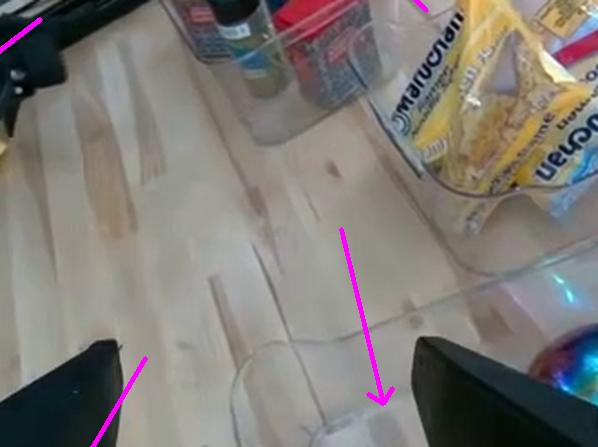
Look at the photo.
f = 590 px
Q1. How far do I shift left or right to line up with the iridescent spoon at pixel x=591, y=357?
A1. right by 19.4 cm

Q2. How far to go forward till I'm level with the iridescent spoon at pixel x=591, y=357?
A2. about 19.5 cm

